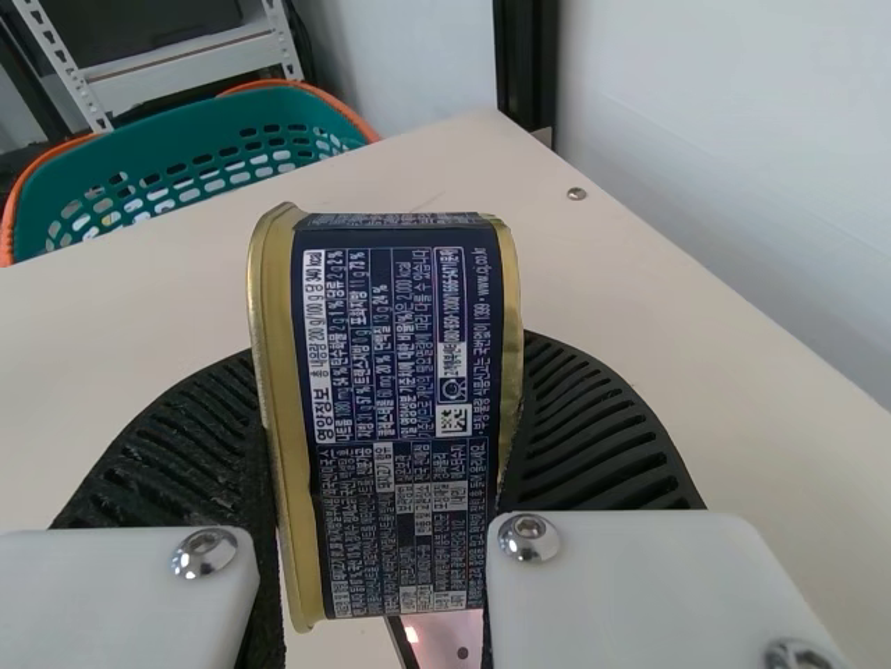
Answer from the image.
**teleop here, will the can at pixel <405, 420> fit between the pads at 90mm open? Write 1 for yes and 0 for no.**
1

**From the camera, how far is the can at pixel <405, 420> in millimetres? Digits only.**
95

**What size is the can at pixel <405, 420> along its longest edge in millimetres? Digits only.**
77

